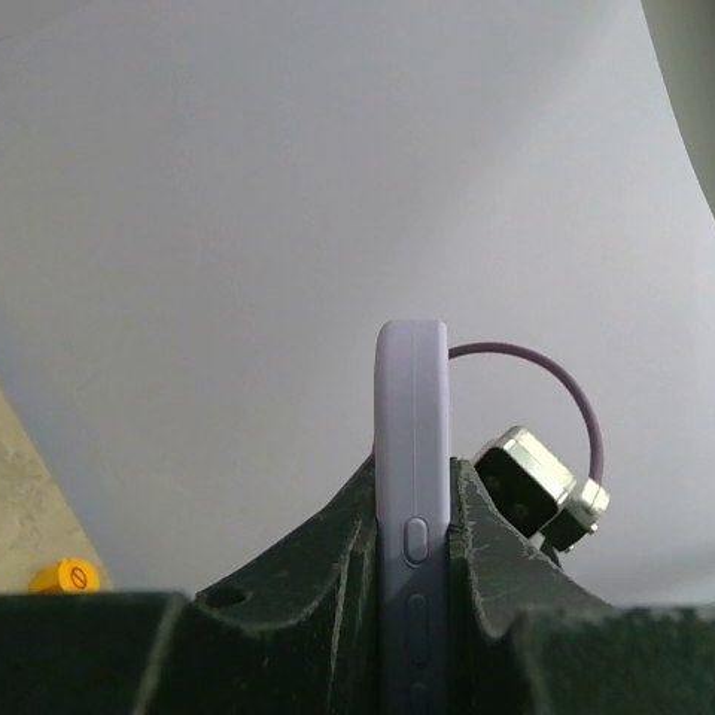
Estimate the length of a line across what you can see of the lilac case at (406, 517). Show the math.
True size ~ 1.1 cm
Endpoints: (377, 517), (449, 517)
Size in the image = 449 - 377 = 72 px
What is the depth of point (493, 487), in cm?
28.5
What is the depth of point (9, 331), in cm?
74.5
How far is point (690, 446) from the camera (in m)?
0.88
